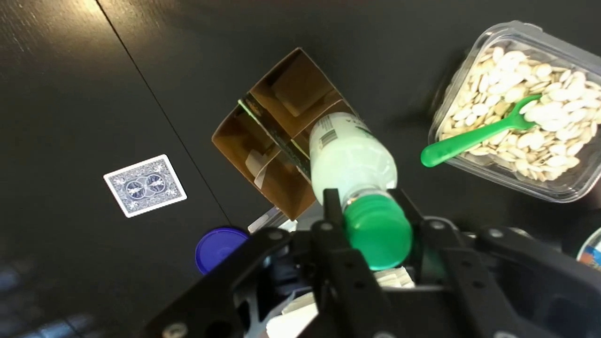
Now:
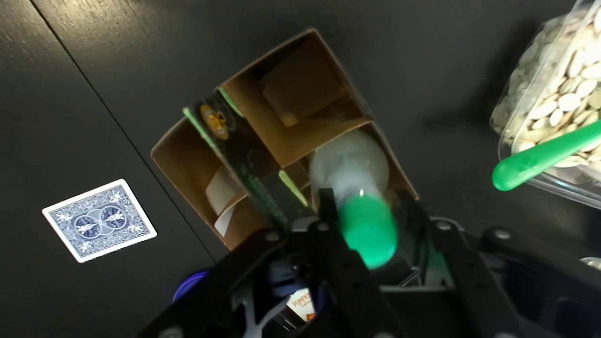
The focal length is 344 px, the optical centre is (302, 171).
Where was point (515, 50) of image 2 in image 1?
[449, 71]
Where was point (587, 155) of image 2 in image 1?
[495, 147]
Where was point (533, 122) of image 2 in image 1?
[455, 122]
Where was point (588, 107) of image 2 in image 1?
[494, 113]
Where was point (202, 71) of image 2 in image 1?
[228, 78]
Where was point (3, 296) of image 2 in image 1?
[66, 242]
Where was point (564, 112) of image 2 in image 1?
[477, 116]
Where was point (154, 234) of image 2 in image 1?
[184, 197]
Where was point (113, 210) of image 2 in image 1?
[156, 178]
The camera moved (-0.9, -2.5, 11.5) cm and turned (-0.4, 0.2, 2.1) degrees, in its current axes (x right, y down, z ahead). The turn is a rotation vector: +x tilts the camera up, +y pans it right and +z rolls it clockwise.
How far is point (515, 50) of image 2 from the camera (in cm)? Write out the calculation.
Match in image 1: (449, 71)
Lens distortion: small
Without the rotation = (449, 71) rotated by (0.4, -0.2, -2.1) degrees = (444, 63)
Parallax in x = 444 - 515 = -71 px
Pixels from centre = 444 - 302 = 142 px
Depth = (focal length * move right - pixels from centre * move ahead) / parallax = (344 * (-0.9) - 142 * 11.5) / (-71) = (-309.6 - 1633) / (-71) = -1942.6 / (-71) = 27.4 cm
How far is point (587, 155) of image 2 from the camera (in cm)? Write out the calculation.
Match in image 1: (495, 147)
Lens distortion: small
Without the rotation = (495, 147) rotated by (0.4, -0.2, -2.1) degrees = (492, 138)
Parallax in x = 492 - 587 = -95 px
Pixels from centre = 492 - 302 = 190 px
Depth = (focal length * move right - pixels from centre * move ahead) / parallax = (344 * (-0.9) - 190 * 11.5) / (-95) = (-309.6 - 2185) / (-95) = -2494.6 / (-95) = 26.3 cm
